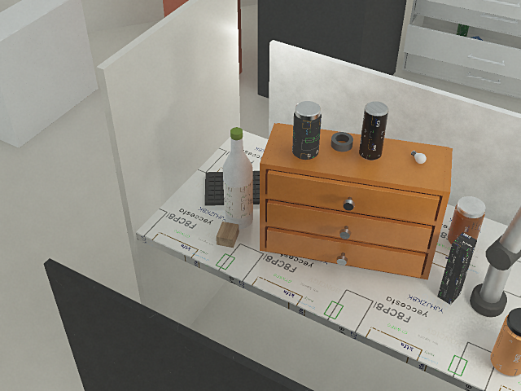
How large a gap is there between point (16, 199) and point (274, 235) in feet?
5.025

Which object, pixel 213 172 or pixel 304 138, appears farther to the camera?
pixel 213 172

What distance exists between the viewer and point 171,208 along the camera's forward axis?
74.62 inches

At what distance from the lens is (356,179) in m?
1.544

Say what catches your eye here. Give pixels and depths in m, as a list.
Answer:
- bottle [238, 183]: 1.725 m
- box [457, 268]: 1.569 m

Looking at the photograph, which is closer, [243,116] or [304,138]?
[304,138]

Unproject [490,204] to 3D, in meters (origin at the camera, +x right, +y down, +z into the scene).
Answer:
(0.713, 0.029, 2.126)

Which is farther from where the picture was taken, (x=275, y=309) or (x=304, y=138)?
(x=275, y=309)

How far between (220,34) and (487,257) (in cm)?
90.2

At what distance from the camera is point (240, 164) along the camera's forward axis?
1699 millimetres

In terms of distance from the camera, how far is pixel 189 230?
6.008ft

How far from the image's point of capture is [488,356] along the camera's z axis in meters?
1.545

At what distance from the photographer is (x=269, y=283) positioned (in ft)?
5.577

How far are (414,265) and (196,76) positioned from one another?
746mm

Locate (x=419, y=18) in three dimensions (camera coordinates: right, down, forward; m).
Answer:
(0.794, -0.883, 3.419)

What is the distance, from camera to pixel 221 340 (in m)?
2.325

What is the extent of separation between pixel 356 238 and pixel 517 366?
45.1cm

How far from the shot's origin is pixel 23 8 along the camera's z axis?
296.1 cm
